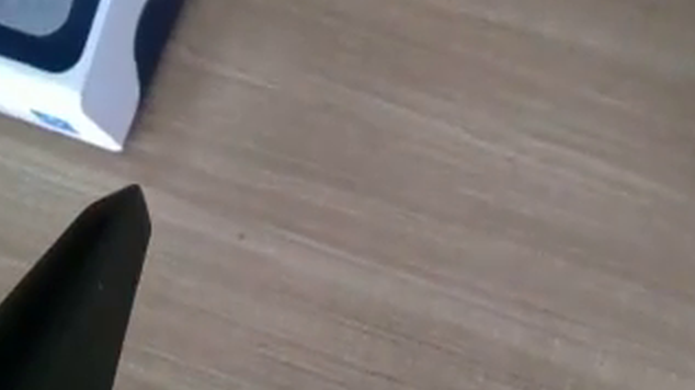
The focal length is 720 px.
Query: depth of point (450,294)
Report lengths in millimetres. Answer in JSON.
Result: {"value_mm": 321}
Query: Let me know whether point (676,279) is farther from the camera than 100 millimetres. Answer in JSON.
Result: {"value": true}
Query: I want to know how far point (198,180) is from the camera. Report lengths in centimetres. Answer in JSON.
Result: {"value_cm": 33.6}
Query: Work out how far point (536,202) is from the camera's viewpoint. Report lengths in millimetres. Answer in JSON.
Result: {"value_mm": 328}
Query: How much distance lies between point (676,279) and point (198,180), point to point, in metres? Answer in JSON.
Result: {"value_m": 0.223}
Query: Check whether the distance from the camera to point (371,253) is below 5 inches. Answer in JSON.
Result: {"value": false}
